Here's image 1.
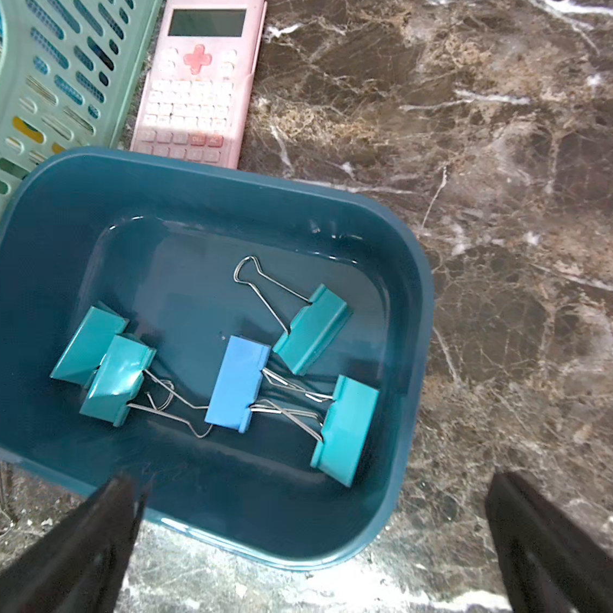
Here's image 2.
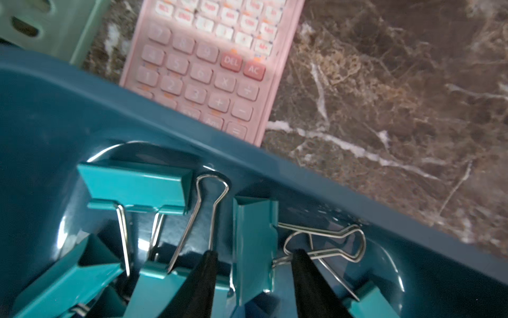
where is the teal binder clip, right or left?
left

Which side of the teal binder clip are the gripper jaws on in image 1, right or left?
right

